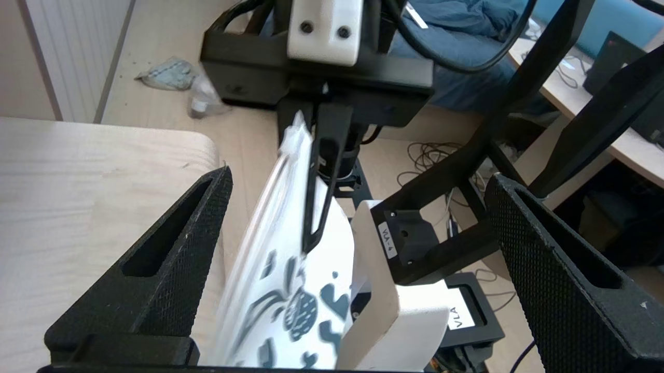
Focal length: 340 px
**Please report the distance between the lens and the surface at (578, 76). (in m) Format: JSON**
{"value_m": 1.292}

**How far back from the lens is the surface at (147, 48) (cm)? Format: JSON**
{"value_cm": 178.8}

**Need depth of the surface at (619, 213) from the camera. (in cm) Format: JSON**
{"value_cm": 142.3}

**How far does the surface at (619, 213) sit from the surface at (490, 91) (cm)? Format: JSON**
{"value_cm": 77.4}

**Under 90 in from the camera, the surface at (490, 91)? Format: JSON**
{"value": true}

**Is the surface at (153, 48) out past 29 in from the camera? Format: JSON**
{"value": true}

